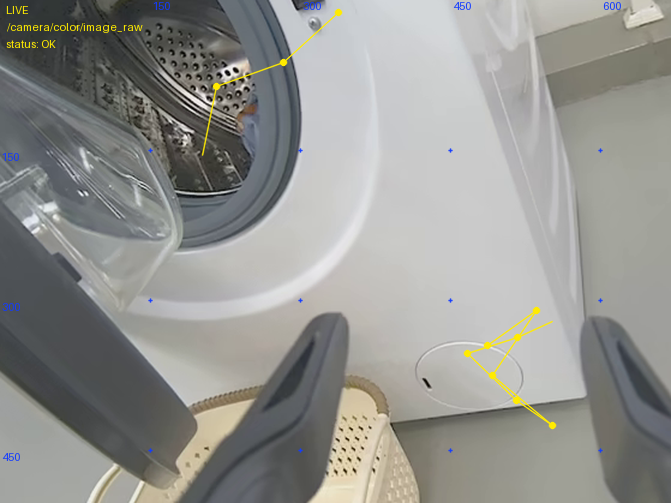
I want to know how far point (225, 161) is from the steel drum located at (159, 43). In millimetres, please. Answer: 163 millimetres
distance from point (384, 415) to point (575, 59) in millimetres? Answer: 778 millimetres
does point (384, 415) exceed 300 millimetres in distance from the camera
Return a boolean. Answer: True
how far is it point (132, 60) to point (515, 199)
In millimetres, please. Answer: 571 millimetres
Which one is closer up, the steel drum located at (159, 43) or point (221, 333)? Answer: Point (221, 333)
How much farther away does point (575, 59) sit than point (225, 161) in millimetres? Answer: 168 millimetres
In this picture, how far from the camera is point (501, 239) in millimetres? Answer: 445 millimetres
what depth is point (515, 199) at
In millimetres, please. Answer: 419 millimetres
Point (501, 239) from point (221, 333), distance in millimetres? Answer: 302 millimetres
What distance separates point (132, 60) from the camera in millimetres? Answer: 788 millimetres
